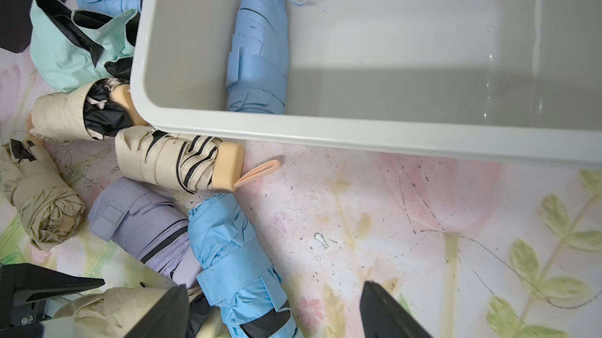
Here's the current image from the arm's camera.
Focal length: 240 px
Which side of the fingers is the storage box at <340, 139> on, and how far over? 33 mm to the right
Teleop check — nudging the hand 80 mm forward, would it still be short of the lilac umbrella at <145, 227>? yes
Work out how far left or right the lilac umbrella at <145, 227> is from the claw. 149 mm to the left
What's the distance from my viewpoint to the storage box? 119 mm
How far is the light blue umbrella at <241, 271> displaced sideways from the gripper fingers? 30 mm to the left
Measure how far the storage box sits above or below the gripper's centerline in the wrist view. 44 mm up
